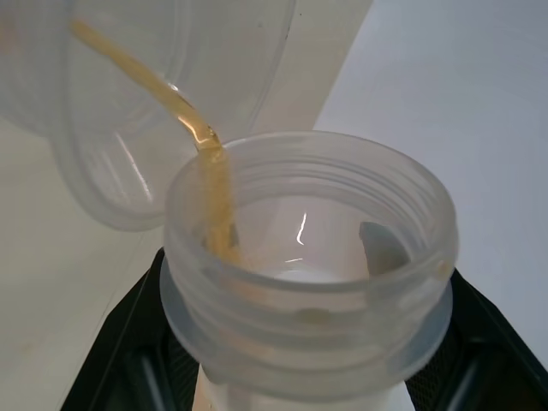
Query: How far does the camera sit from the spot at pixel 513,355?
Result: ~62 millimeters.
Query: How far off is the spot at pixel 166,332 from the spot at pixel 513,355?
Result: ~65 millimeters.
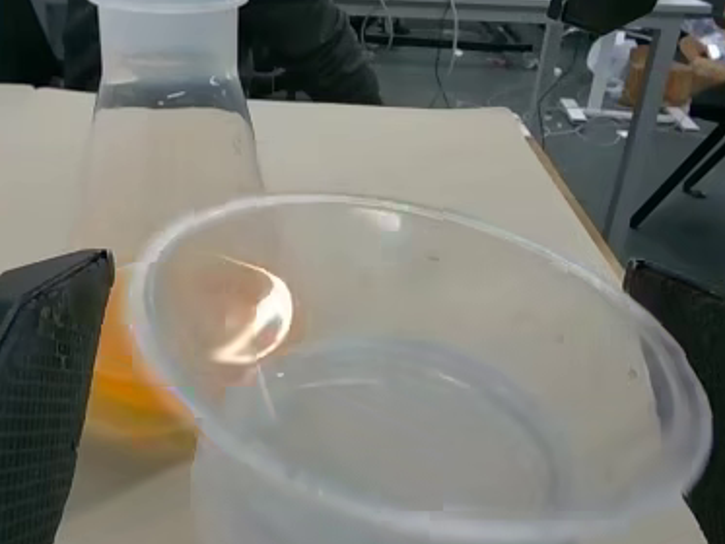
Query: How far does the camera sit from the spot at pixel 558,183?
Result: ~513 millimeters.
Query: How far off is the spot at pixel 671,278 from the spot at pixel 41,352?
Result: ~72 millimeters.
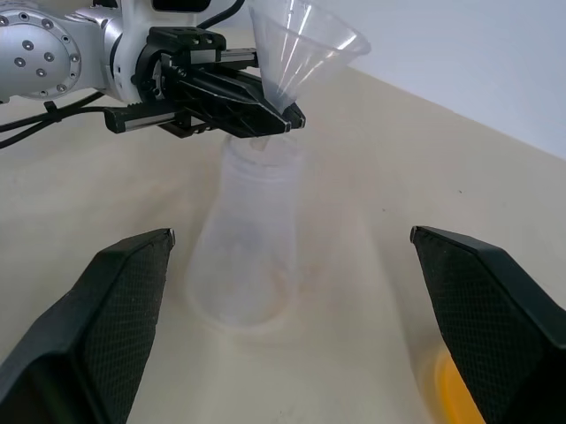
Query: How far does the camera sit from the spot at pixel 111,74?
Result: ~233 millimeters.
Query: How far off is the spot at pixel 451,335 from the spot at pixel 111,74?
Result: ~248 millimeters.
